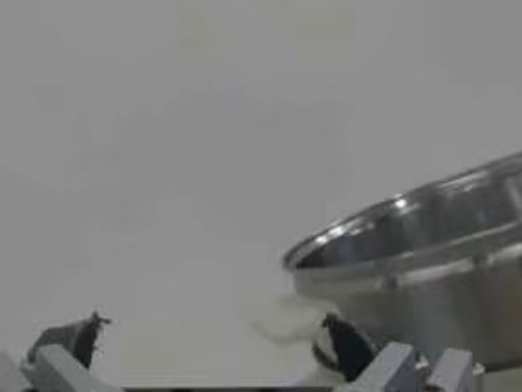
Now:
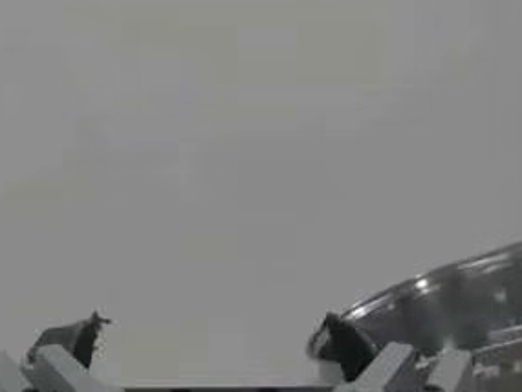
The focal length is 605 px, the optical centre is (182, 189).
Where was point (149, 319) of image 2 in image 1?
[129, 249]
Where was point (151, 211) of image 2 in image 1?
[130, 141]
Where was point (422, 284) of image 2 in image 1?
[401, 204]
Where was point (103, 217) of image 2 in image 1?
[81, 146]
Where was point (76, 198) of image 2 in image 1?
[53, 128]
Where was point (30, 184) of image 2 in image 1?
[5, 113]
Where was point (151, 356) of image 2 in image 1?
[132, 285]
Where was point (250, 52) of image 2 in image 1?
out of view
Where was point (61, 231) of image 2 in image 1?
[38, 162]
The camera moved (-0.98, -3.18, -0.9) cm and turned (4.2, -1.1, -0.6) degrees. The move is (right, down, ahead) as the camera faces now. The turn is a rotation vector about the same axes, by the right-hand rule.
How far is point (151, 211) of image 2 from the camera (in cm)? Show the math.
Match in image 1: (130, 141)
Lens distortion: small
With the camera's turn undone = (130, 141) rotated by (-4.2, 1.1, 0.6) degrees = (142, 185)
Disparity in y = 185 - 211 = -26 px
Pixels from centre = 185 - 189 = -4 px
Depth = (focal length × move down - pixels from centre × move ahead) / disparity = (605 × (-3.18) - (-4) × (-0.9)) / (-26) = (-1923.9 - 3.6) / (-26) = -1927.5 / (-26) = 74.1 cm
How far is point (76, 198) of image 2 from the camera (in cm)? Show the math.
Match in image 1: (53, 128)
Lens distortion: small
With the camera's turn undone = (53, 128) rotated by (-4.2, 1.1, 0.6) degrees = (66, 171)
Disparity in y = 171 - 198 = -27 px
Pixels from centre = 171 - 189 = -18 px
Depth = (focal length × move down - pixels from centre × move ahead) / disparity = (605 × (-3.18) - (-18) × (-0.9)) / (-27) = (-1923.9 - 16.2) / (-27) = -1940.1 / (-27) = 71.9 cm
